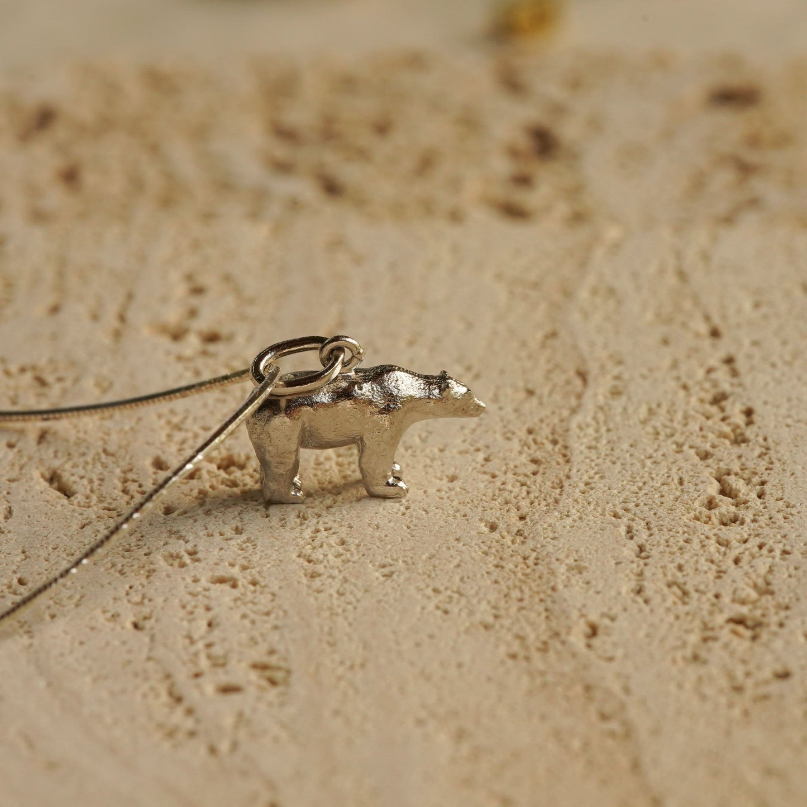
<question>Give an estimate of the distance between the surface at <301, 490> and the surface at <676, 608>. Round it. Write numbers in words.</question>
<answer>Three centimetres.</answer>
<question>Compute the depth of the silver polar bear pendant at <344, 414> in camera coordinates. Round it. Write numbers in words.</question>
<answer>Eleven centimetres.</answer>
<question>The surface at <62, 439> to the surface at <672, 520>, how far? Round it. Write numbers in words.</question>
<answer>Five centimetres.</answer>
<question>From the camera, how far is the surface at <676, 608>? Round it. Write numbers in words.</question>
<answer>Eleven centimetres.</answer>
